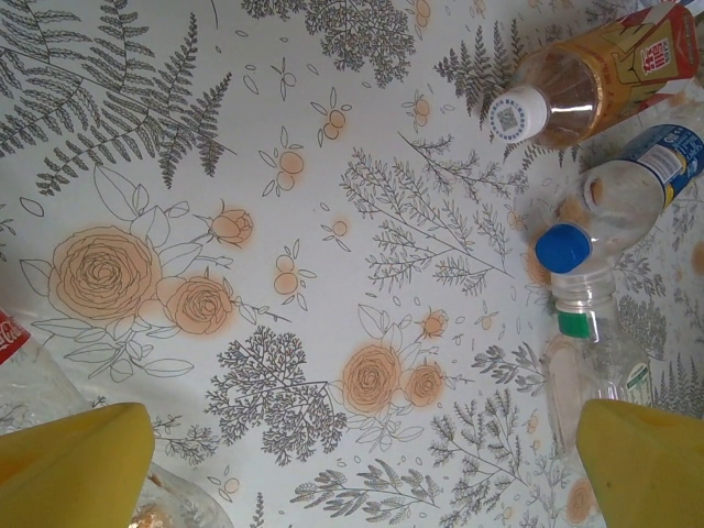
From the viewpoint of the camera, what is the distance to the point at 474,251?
289 mm

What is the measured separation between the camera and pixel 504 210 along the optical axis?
303 millimetres

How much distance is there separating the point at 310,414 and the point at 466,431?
4.86 inches

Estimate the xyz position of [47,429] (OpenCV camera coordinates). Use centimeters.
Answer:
(-5.6, 3.0, 7.7)

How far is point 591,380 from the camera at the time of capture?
0.315 metres

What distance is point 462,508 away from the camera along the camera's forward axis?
29.2cm

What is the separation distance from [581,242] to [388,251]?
13.0 centimetres

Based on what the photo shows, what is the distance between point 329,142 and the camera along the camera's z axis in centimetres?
22.9

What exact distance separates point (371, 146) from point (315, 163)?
3.8cm

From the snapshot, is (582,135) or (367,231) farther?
(582,135)

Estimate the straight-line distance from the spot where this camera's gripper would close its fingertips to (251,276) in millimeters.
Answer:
130

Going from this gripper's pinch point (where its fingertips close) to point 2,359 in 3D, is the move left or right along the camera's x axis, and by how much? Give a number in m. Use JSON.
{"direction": "left", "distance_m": 0.104}

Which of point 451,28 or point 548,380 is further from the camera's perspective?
point 548,380

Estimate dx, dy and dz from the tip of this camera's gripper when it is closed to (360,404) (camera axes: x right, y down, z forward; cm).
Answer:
(0.1, 4.6, 15.2)

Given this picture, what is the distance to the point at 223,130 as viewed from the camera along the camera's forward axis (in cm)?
20.0

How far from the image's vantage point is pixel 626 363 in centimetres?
29.3

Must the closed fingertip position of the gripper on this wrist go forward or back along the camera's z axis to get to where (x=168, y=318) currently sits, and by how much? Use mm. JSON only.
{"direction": "forward", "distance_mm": 97}

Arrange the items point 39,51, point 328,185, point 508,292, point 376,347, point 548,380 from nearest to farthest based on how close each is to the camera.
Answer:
point 39,51
point 328,185
point 376,347
point 508,292
point 548,380

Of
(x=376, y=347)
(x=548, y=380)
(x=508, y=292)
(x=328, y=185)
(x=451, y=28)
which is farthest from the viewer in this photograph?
(x=548, y=380)

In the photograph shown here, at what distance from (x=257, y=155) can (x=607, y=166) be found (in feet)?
0.827

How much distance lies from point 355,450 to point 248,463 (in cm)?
6.4

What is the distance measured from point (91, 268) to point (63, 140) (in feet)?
0.170

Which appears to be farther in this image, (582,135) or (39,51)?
(582,135)

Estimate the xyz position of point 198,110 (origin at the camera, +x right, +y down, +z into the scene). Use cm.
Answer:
(-7.1, -7.0, 19.4)

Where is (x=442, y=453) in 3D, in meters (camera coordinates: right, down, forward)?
(0.057, 0.125, 0.281)

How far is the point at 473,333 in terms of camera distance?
29.1cm

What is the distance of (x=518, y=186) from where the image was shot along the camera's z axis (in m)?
0.310
